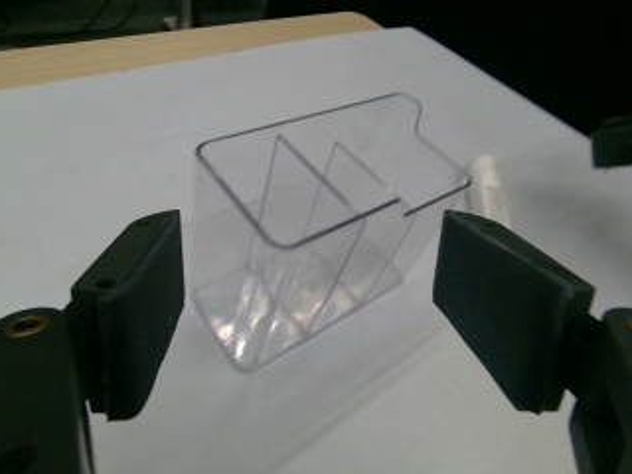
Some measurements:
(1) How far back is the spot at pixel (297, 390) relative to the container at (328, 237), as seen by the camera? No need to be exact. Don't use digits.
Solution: Six centimetres
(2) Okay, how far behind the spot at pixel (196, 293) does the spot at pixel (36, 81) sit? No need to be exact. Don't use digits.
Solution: Thirteen centimetres
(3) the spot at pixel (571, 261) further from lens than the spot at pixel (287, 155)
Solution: Yes
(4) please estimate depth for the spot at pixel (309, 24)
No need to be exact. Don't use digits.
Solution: Fifty-six centimetres
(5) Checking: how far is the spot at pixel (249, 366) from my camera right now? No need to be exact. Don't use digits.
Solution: Twenty-one centimetres
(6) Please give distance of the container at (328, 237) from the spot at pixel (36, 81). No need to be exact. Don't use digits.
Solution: Thirty-five centimetres
